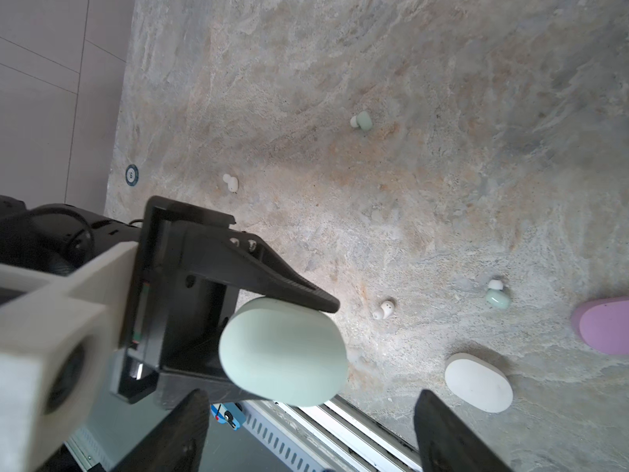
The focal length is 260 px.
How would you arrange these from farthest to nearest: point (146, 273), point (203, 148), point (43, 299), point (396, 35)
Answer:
1. point (203, 148)
2. point (396, 35)
3. point (146, 273)
4. point (43, 299)

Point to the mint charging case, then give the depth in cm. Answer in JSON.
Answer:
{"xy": [283, 351], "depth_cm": 11.2}

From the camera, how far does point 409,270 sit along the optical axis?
12.25 inches

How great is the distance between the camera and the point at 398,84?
1.051 ft

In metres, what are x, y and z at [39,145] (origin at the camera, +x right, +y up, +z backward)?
(-0.546, 0.167, -0.518)

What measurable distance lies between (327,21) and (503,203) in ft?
0.974

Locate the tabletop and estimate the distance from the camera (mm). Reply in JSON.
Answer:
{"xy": [514, 102], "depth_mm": 274}

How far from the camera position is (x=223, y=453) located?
1.380ft

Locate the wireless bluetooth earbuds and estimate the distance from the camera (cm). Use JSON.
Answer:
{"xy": [383, 310], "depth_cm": 31.2}

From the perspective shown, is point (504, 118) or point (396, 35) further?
point (396, 35)

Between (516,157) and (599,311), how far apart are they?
0.470 ft

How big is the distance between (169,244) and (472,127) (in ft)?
1.001

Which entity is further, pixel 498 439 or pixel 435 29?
pixel 435 29

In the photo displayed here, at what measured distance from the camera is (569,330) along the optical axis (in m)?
0.251

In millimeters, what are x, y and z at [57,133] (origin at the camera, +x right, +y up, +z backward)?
(-523, 195, -536)

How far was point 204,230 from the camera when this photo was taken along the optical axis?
4.92 inches

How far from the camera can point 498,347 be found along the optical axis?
0.273 meters

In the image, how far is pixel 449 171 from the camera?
296mm

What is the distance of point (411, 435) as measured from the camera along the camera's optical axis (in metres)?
0.307

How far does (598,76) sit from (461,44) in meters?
0.119
